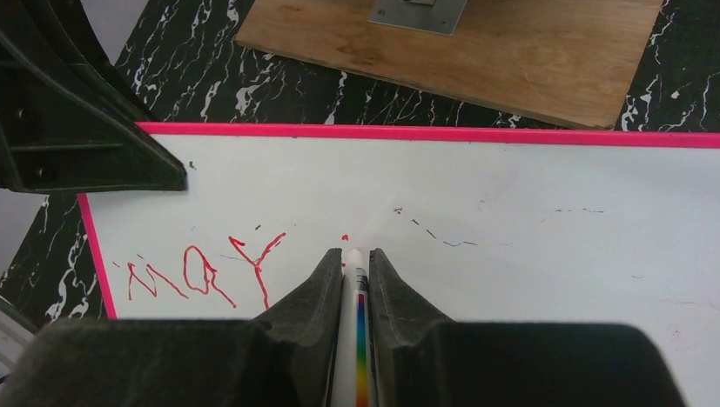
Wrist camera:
The camera sees the brown wooden board at (513,49) at a depth of 36.7 cm.
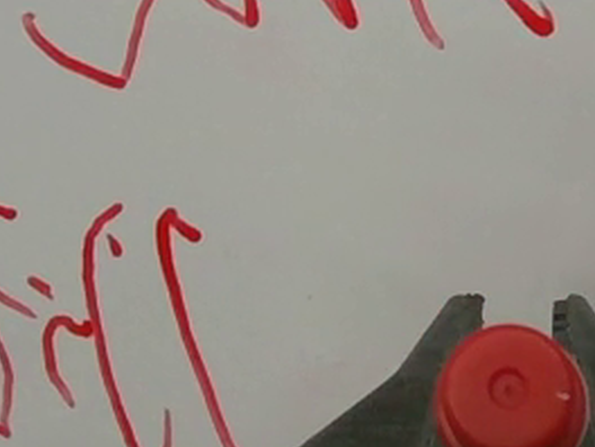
The camera sees pixel (140,375) at a depth of 23.7 cm.
